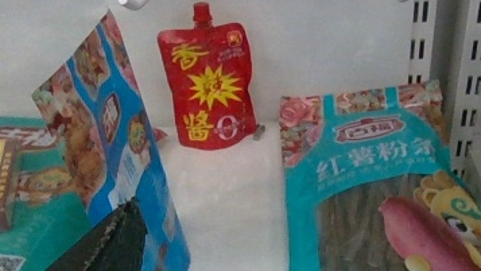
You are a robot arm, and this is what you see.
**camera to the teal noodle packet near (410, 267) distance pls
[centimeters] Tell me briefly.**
It's 42.4 centimetres away.

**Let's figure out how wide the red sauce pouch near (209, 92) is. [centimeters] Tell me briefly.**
Around 9.6 centimetres, I'd say.

